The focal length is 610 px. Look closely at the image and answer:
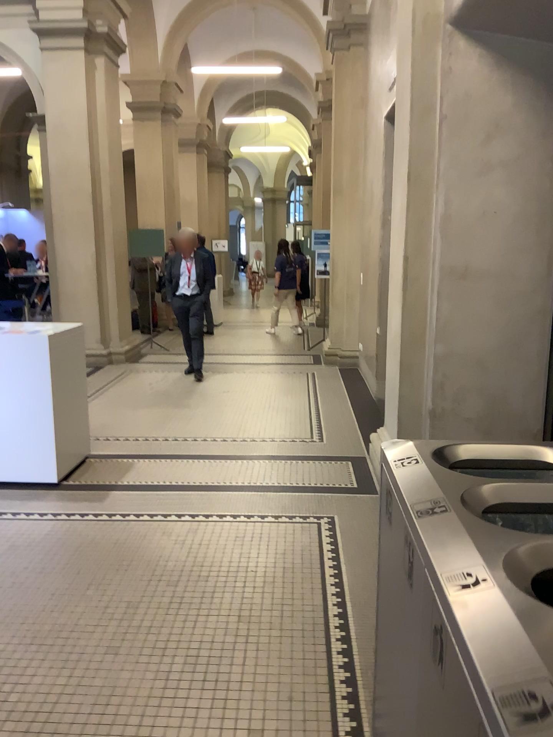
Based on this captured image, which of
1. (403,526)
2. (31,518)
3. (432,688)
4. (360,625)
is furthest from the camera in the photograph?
(31,518)

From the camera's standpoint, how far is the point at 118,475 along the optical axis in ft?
13.8

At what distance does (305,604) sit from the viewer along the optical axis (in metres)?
2.66

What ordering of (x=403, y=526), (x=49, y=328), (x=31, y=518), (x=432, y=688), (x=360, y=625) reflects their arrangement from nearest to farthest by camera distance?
(x=432, y=688) → (x=403, y=526) → (x=360, y=625) → (x=31, y=518) → (x=49, y=328)

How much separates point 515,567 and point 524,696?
0.28 meters

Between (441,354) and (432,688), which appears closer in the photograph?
(432,688)

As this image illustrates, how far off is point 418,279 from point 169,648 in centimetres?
245

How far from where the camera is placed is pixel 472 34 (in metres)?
3.24

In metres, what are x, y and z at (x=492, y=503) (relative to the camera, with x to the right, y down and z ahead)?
(0.46, 0.30, 1.29)

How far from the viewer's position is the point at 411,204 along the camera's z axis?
3.65 m

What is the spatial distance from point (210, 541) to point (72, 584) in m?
0.72

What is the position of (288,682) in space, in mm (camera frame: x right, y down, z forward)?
(45, 1130, 2146)

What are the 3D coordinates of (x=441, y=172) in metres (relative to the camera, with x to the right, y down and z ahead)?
(0.95, -1.08, 3.52)

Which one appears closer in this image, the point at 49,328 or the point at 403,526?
the point at 403,526

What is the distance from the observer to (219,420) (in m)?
4.97

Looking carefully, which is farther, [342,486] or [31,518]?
[342,486]

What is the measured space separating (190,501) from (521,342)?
7.14 feet

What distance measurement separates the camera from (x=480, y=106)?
3.37 m

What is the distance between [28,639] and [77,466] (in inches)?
76.2

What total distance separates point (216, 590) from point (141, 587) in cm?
34

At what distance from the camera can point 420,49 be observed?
11.5ft

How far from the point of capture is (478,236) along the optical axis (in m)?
3.48

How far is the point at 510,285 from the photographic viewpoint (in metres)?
3.47
